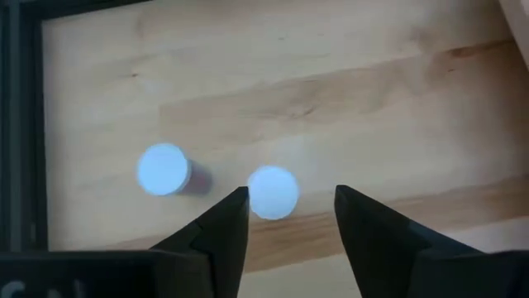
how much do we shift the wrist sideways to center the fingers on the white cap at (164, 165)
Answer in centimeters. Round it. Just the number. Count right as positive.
-6
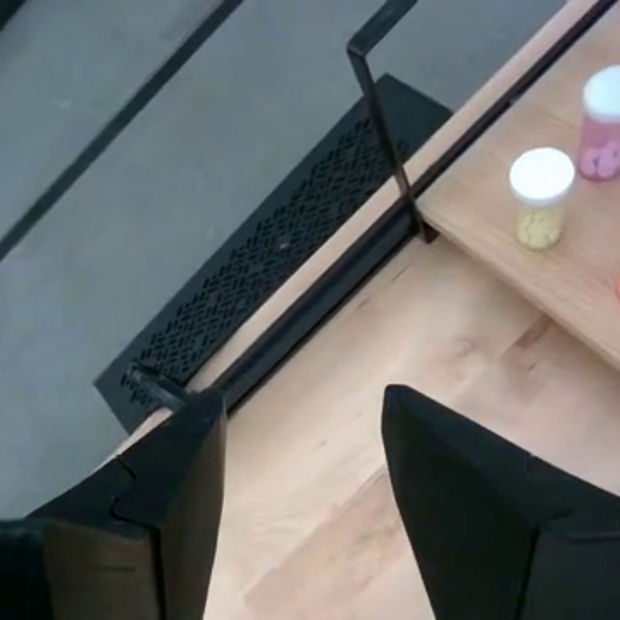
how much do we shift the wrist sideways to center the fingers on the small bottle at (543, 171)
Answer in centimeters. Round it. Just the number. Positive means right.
12
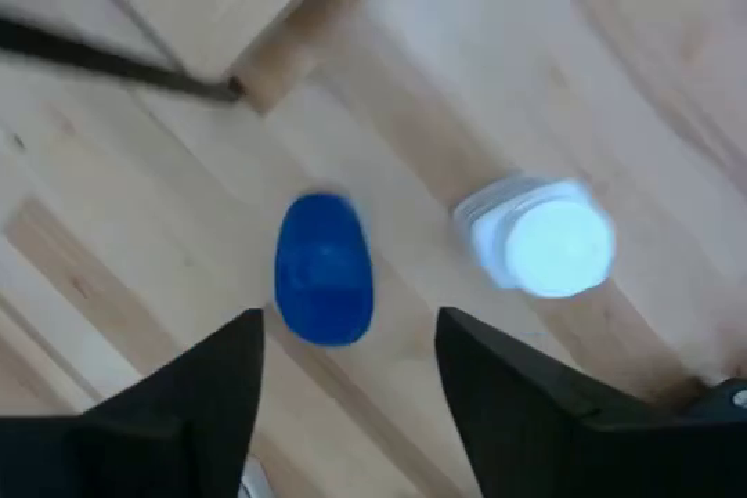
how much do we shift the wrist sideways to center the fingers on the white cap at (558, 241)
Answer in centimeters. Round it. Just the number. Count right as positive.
8
